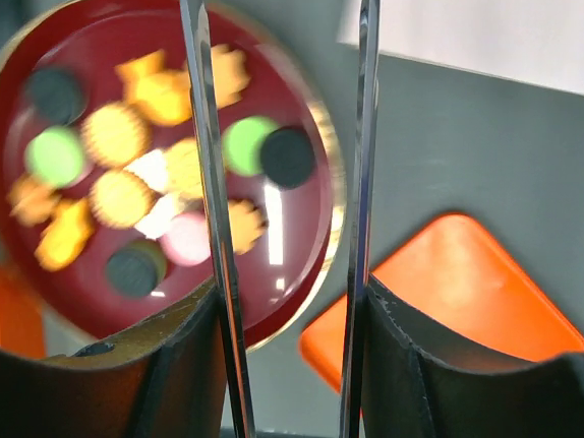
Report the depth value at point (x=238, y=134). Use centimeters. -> 30.5cm.
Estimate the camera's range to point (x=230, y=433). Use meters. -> 0.409m.
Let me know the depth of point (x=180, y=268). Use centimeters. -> 35.2cm.
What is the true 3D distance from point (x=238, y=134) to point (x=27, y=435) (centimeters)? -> 28.1cm.
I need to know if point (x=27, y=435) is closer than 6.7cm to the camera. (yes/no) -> Yes.
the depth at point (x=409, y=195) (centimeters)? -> 31.2cm.
